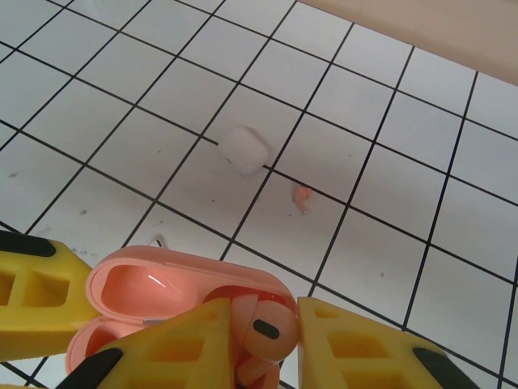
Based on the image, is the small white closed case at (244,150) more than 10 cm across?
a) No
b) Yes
a) No

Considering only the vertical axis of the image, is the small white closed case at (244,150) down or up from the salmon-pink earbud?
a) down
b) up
b) up

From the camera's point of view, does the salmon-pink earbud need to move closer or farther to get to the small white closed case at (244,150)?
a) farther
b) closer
a) farther

